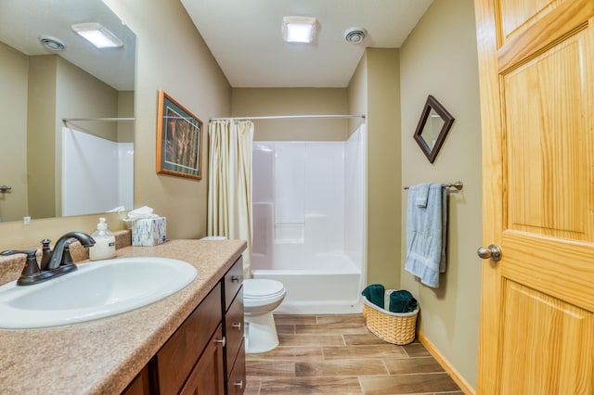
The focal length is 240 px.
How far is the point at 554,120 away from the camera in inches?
28.1

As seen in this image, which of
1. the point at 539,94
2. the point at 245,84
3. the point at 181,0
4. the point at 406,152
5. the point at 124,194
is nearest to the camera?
the point at 539,94

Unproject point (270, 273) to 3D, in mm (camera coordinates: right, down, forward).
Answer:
(-249, 721, 2275)

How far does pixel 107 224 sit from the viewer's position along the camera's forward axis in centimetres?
104

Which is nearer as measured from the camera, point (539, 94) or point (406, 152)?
point (539, 94)

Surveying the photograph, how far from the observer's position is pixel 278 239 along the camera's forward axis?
3111 mm

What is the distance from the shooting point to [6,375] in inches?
13.6

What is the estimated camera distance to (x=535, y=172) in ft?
2.53

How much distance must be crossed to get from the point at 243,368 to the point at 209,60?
7.87 feet

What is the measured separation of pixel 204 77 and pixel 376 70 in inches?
59.7

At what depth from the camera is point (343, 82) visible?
2.84 meters

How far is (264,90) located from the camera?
300cm

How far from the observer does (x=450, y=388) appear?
4.59 feet

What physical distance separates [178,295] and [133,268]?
406 mm

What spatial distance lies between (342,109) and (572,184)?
2.57m

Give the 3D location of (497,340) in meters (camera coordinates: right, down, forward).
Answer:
(0.75, 0.53, 0.90)

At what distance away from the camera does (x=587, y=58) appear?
2.09 feet

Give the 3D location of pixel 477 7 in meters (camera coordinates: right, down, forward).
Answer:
(0.75, -0.79, 1.00)

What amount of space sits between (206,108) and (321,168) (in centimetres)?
154

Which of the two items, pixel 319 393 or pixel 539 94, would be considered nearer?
pixel 539 94

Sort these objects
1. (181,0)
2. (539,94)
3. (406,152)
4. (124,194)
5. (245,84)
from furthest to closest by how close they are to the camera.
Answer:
(245,84) → (406,152) → (181,0) → (124,194) → (539,94)

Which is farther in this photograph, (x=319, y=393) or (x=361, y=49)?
(x=361, y=49)

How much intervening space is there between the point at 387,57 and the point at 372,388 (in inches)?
98.9
